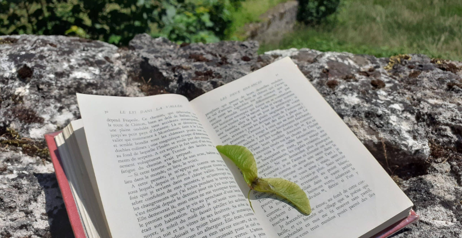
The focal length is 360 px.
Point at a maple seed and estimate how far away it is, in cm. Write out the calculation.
Position in the image: (265, 182)
Edges: (217, 146), (311, 210)
Span in the image = √((311 - 217)² + (210 - 146)²) = 114 px
Real span ≈ 7.0 cm
Depth = focal length · real span / span in the image = 360 · 7.0 / 114 = 22.1 cm
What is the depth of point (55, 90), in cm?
28.8
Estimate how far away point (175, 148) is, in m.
0.222
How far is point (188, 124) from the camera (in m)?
0.239
